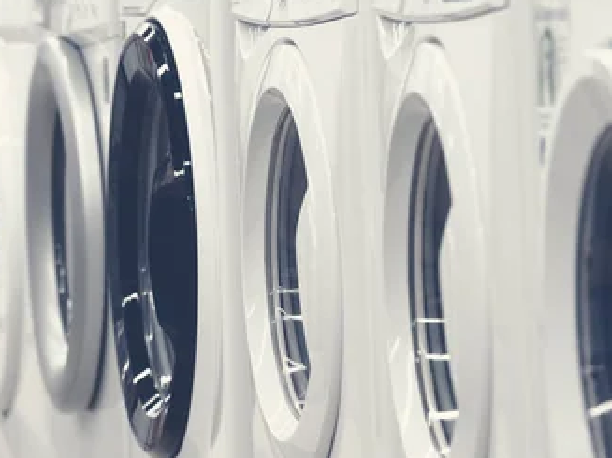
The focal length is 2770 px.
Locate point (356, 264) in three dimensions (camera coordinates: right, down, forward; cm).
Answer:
(6, 4, 330)

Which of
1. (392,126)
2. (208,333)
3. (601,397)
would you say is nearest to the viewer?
(601,397)

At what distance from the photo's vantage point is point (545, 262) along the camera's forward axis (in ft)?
8.78

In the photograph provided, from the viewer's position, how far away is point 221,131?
3.74 metres

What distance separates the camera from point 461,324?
2885mm

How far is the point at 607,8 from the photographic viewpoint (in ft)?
8.23

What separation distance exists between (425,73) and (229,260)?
81 centimetres

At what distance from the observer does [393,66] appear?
10.3 feet

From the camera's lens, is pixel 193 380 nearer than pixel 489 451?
No

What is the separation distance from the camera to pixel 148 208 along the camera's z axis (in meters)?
3.96

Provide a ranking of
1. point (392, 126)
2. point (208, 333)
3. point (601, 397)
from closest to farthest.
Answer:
point (601, 397) < point (392, 126) < point (208, 333)

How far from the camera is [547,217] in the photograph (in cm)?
266

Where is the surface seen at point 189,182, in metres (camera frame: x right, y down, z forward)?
(-0.16, -0.06, 3.72)

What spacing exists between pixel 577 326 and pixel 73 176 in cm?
171

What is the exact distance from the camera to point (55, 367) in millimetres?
4415

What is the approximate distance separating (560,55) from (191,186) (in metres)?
1.13

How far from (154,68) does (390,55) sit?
0.70 m

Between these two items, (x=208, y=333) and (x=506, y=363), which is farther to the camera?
(x=208, y=333)

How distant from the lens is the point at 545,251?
8.74 ft

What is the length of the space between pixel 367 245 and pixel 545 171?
0.63 m

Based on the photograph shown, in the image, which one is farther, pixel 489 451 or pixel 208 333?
pixel 208 333

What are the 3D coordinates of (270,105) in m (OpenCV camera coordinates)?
(-0.05, -0.16, 3.55)

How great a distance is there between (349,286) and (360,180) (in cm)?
13
